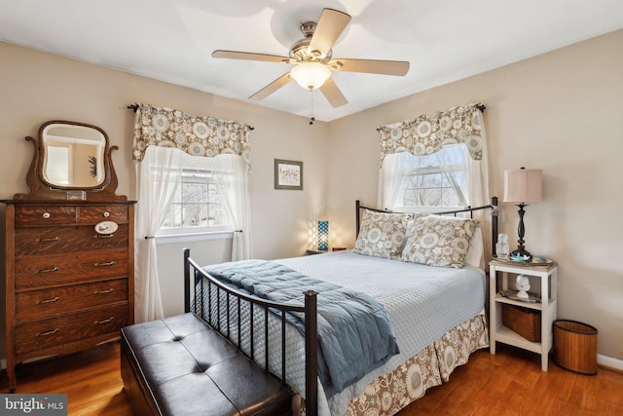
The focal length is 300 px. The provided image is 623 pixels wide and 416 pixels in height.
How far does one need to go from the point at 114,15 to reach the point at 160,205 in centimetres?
159

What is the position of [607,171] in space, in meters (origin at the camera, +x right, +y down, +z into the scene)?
(2.20, -0.27, 2.20)

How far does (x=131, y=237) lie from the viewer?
2438mm

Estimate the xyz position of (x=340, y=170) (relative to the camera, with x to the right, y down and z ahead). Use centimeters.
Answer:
(41, -54, 423)

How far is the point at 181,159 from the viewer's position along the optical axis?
10.2 feet

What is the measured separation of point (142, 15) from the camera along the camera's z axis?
1966mm

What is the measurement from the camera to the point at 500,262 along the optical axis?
239cm

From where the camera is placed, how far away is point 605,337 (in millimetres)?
2248

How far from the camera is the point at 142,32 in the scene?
2.16 m

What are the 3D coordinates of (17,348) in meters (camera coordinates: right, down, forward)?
(-1.99, 0.95, 2.00)

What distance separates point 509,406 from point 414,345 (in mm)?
736

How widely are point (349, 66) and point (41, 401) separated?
2.89 meters

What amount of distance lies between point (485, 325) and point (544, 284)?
60cm

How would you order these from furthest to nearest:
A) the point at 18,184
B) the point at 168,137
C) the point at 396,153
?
the point at 396,153 > the point at 168,137 > the point at 18,184

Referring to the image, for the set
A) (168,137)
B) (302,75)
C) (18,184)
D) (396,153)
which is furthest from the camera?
(396,153)

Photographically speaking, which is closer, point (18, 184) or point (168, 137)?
point (18, 184)

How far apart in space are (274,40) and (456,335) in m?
2.57

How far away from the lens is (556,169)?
2418 millimetres

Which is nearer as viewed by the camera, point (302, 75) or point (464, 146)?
point (302, 75)

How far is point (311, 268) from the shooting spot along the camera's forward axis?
2543mm

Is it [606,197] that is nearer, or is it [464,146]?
[606,197]

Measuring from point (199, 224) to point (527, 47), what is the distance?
3.46m

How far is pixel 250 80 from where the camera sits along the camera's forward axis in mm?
2957
